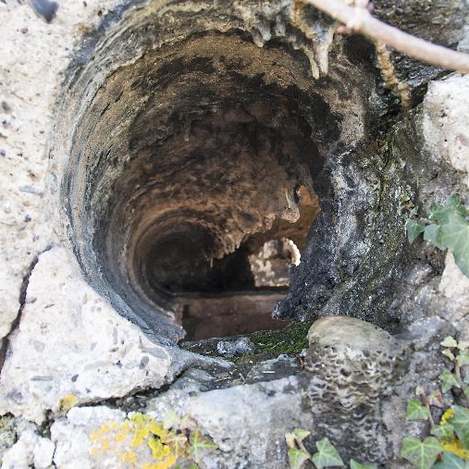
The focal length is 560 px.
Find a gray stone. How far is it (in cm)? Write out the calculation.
Position in the image: (351, 383)
Opposite edges: (345, 316), (364, 461)
Span in the image = √((364 - 345)² + (461 - 316)²) = 146 px
Physical span ≈ 10.7 cm
Depth = focal length · physical span / span in the image = 560 · 10.7 / 146 = 41.0 cm
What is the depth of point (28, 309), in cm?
41.1
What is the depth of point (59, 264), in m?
0.43
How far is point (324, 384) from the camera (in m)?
0.42
